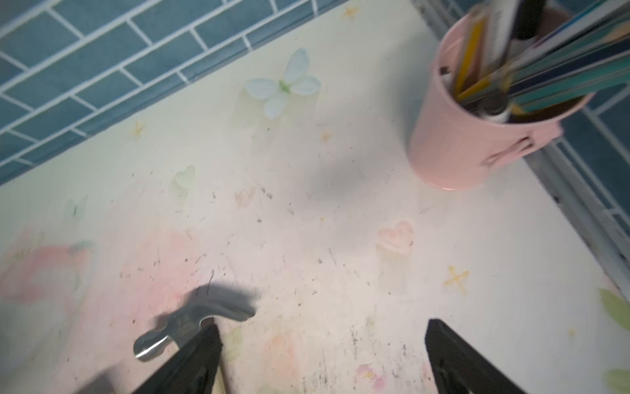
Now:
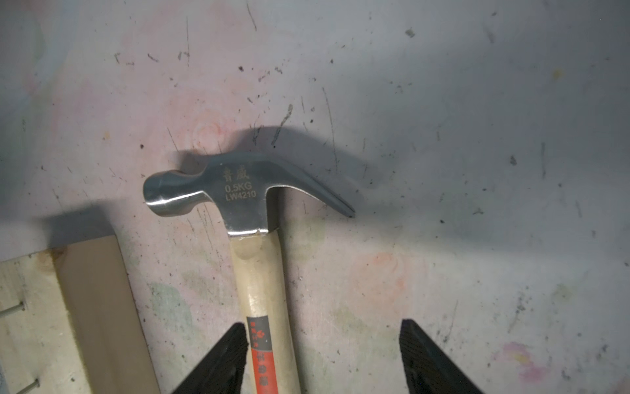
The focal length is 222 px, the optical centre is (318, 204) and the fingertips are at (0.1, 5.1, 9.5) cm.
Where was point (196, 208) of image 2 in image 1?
[167, 348]
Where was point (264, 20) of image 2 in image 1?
[195, 234]
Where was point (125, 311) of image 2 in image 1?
out of view
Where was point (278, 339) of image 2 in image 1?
out of view
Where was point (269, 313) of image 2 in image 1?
out of view
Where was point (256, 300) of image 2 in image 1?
out of view
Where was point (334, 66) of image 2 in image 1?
[230, 245]
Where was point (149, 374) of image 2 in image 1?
out of view
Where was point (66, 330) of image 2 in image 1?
out of view
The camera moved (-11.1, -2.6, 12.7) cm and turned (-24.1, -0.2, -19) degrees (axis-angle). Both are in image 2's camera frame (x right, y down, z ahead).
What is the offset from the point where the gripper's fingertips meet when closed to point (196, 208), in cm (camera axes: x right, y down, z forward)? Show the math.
Same point in image 1: (167, 348)
Lens distortion: small
With the camera's turn undone = (167, 348) rotated by (24.1, 0.2, 19) degrees = (165, 193)
Shift in x = 165 − 196 = -31 px
Pixels from centre = 165 − 318 = -153 px
Depth = (focal length × move right − pixels from centre × move ahead) ÷ shift = (222 × (-11.1) − (-153) × 12.7) ÷ (-31) = (-2464.2 − (-1943.1)) ÷ (-31) = -521.1 ÷ (-31) = 16.8 cm
Right of the camera = (x − centre x) × depth ÷ focal length = (196 − 318) × 16.8 ÷ 222 = -9.2 cm
Down from the camera = (y − centre y) × depth ÷ focal length = (208 − 204) × 16.8 ÷ 222 = 0.3 cm
From the fingertips = (right, down, depth) − fingertips = (-9.2, 0.3, 16.8) − (0.1, 5.1, 9.5) = (-9.3, -4.8, 7.3) cm
Between the fingers? no
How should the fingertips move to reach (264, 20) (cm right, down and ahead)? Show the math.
Same point in image 1: (195, 234)
Lens distortion: small, but non-square pixels can throw off triangulation
Depth ≈ 14.8 cm
Right of the camera ≈ -3.6 cm
Down from the camera ≈ -11.5 cm
From the fingertips = (right, down, depth) − fingertips = (-3.6, -11.5, 14.8) − (0.1, 5.1, 9.5) = (-3.7, -16.6, 5.3) cm
Between the fingers? no
